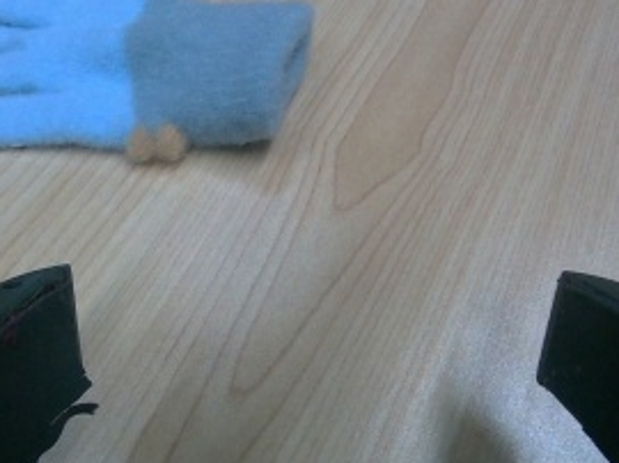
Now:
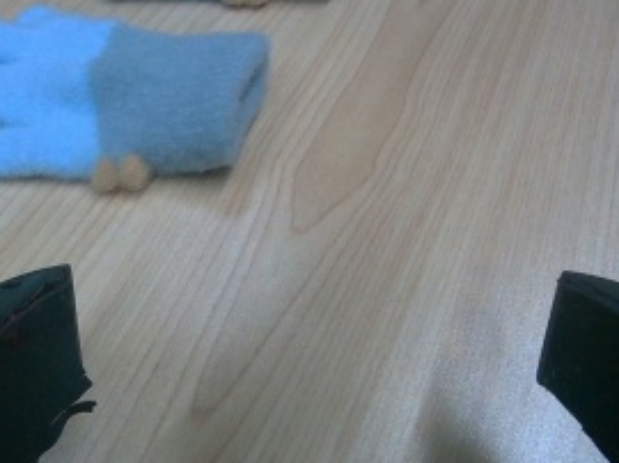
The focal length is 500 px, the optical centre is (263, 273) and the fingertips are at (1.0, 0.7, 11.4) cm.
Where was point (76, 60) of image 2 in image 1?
[112, 26]
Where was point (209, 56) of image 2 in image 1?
[252, 24]
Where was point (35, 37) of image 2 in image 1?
[69, 2]
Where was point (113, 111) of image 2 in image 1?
[150, 79]
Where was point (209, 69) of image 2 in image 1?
[252, 38]
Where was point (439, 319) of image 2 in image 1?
[487, 306]
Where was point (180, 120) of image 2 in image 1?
[221, 90]
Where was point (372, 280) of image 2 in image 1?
[418, 262]
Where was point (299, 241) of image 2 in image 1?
[341, 220]
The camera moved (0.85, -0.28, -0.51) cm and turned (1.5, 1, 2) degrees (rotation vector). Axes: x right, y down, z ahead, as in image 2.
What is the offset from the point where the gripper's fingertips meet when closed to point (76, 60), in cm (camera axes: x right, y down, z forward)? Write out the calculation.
In image 1: (112, 26)
Lens distortion: small
Without the rotation = (112, 26) rotated by (-1.5, -1, -2) degrees = (96, 46)
Disparity in x = 96 - 76 = 20 px
Pixels from centre = 96 - 263 = -167 px
Depth = (focal length * move right - pixels from centre * move ahead) / disparity = (500 * 0.85 - (-167) * (-0.51)) / 20 = (425 - 85.17) / 20 = 339.83 / 20 = 17.0 cm
Right of the camera = (x - centre x) * depth / focal length = (76 - 263) * 17.0 / 500 = -6.4 cm
Down from the camera = (y - centre y) * depth / focal length = (60 - 273) * 17.0 / 500 = -7.2 cm
Offset = (right, down, depth) - fingertips = (-6.4, -7.2, 17.0) - (1.0, 0.7, 11.4) = (-7.4, -7.9, 5.6) cm
Between the fingers? no
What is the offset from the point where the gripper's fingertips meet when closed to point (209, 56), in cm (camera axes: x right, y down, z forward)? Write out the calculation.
In image 1: (252, 24)
Lens distortion: small
Without the rotation = (252, 24) rotated by (-1.5, -1, -2) degrees = (235, 41)
Disparity in x = 235 - 209 = 26 px
Pixels from centre = 235 - 263 = -28 px
Depth = (focal length * move right - pixels from centre * move ahead) / disparity = (500 * 0.85 - (-28) * (-0.51)) / 26 = (425 - 14.28) / 26 = 410.72 / 26 = 15.8 cm
Right of the camera = (x - centre x) * depth / focal length = (209 - 263) * 15.8 / 500 = -1.7 cm
Down from the camera = (y - centre y) * depth / focal length = (56 - 273) * 15.8 / 500 = -6.9 cm
Offset = (right, down, depth) - fingertips = (-1.7, -6.9, 15.8) - (1.0, 0.7, 11.4) = (-2.7, -7.6, 4.4) cm
Between the fingers? no
